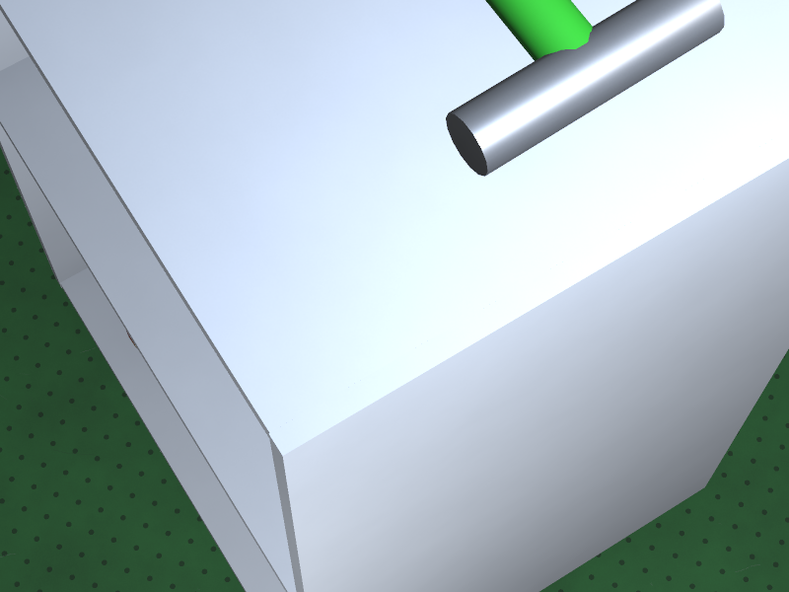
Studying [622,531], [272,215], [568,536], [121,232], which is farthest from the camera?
[622,531]

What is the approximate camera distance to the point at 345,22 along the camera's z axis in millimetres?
688

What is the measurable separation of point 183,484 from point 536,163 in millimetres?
610

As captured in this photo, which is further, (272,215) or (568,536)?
(568,536)

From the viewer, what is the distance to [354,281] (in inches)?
25.45

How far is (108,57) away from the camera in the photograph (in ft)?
2.235

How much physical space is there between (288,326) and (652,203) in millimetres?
143

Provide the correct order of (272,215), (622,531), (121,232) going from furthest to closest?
(622,531) > (121,232) > (272,215)

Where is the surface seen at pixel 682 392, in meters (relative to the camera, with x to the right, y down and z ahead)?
(0.149, 0.050, 0.917)

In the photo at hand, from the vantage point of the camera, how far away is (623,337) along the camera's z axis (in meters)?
0.753

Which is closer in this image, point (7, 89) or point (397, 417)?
point (397, 417)

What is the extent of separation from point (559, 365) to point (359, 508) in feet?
0.337

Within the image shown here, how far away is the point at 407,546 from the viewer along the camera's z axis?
853 mm

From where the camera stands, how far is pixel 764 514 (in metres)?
1.221

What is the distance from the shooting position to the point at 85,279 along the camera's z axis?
1273mm

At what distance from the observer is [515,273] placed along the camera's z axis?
25.52 inches

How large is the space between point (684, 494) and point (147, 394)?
1.238 feet

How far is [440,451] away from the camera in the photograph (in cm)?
73.8

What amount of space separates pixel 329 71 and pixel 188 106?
0.055m

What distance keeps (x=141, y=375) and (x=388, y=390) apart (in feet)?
2.101

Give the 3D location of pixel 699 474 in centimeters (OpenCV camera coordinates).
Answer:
(20.1, 11.7, 116.8)

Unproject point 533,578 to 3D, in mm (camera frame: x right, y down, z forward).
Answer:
(89, 182, 1140)

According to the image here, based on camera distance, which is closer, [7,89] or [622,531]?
[7,89]
